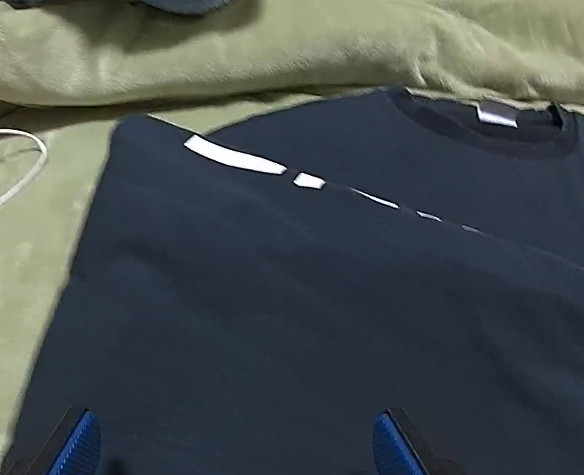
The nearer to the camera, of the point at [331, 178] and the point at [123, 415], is the point at [123, 415].
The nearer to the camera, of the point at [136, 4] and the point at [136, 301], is the point at [136, 301].
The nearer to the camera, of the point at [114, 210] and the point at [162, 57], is the point at [114, 210].
